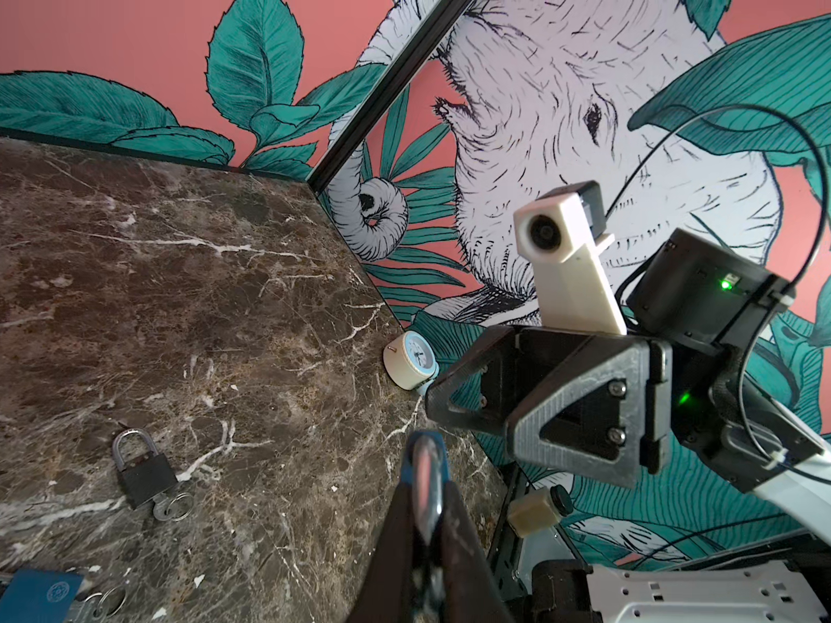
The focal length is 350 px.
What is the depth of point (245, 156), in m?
0.64
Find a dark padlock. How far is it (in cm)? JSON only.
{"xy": [148, 478], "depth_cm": 28.5}
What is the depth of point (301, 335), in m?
0.50
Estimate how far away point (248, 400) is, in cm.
39.3
